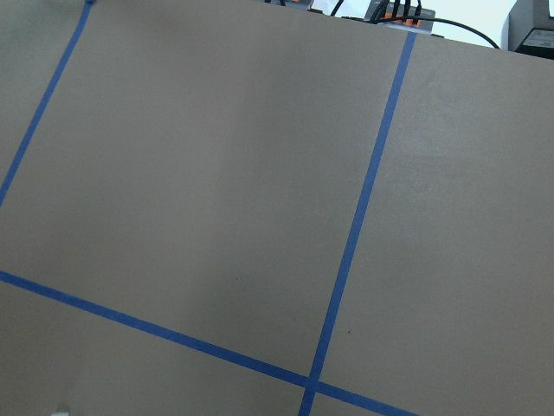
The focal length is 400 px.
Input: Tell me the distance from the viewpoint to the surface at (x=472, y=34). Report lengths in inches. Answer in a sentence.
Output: The surface at (x=472, y=34) has a depth from the camera of 21.3 in.
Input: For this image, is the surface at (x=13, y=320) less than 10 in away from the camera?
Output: No
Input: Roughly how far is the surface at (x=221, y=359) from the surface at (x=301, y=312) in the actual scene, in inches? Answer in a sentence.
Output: The surface at (x=221, y=359) and the surface at (x=301, y=312) are 3.6 in apart.
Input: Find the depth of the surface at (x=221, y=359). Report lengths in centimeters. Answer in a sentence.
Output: From where the picture was taken, the surface at (x=221, y=359) is about 39.6 cm away.
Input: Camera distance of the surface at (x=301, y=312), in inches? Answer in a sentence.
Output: The surface at (x=301, y=312) appears at a camera distance of 15.8 in.
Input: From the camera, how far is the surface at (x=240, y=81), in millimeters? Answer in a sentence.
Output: Relative to the camera, the surface at (x=240, y=81) sits at a depth of 469 mm.
